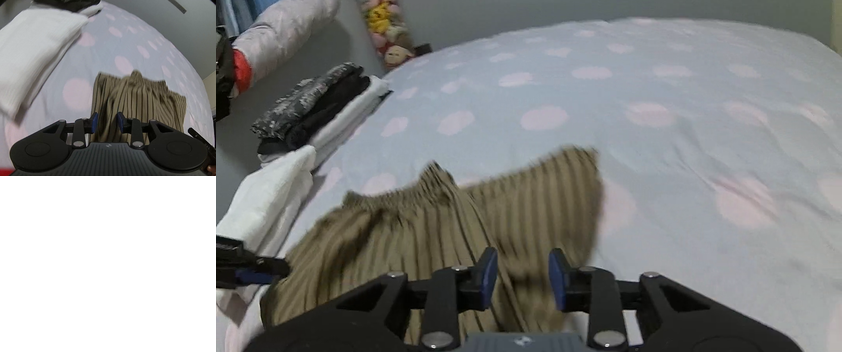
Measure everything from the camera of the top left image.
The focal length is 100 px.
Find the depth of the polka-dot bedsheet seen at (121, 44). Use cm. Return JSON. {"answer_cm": 36.2}
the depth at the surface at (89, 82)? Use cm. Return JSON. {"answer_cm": 23.2}
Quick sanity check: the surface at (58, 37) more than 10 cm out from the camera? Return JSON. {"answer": true}
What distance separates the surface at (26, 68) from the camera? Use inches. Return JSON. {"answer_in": 4.6}
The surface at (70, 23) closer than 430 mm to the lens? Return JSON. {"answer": true}
